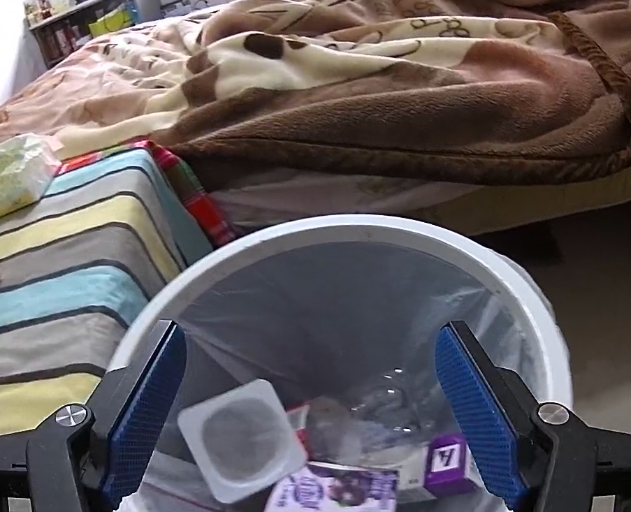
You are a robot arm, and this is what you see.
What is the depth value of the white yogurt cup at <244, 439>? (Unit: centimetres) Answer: 23.0 centimetres
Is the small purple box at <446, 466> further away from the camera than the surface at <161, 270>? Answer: Nope
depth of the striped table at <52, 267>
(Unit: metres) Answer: 0.311 metres
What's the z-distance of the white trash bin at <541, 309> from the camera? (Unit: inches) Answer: 7.6 inches
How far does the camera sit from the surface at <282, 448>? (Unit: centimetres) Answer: 23.5 centimetres
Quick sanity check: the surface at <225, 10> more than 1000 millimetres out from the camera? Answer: Nope
